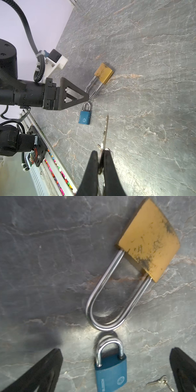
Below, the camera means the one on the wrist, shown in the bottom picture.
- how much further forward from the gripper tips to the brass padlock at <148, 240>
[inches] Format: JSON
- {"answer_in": 1.7}
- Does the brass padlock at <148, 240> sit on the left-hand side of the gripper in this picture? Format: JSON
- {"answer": false}
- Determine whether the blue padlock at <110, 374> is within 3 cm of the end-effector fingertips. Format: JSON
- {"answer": false}
